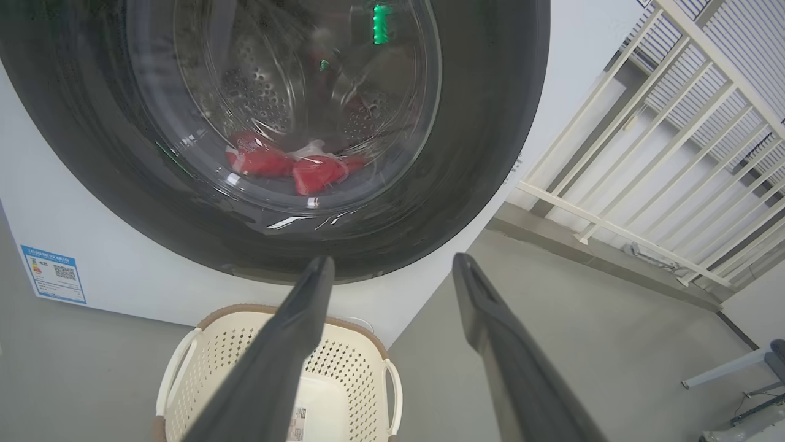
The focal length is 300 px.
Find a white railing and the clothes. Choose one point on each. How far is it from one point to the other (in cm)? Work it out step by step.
White railing: pixel (689, 129), depth ≈ 125.1 cm
Clothes: pixel (288, 169), depth ≈ 42.8 cm
Difference across the image ≈ 150.8 cm
Depth difference = 125.1 − 42.8 = 82.3 cm
Distance = √(difference across the image² + depth difference²) = √(150.8² + 82.3²) = 171.8 cm
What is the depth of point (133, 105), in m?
0.306
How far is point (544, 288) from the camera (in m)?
1.272
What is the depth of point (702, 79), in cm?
112.5
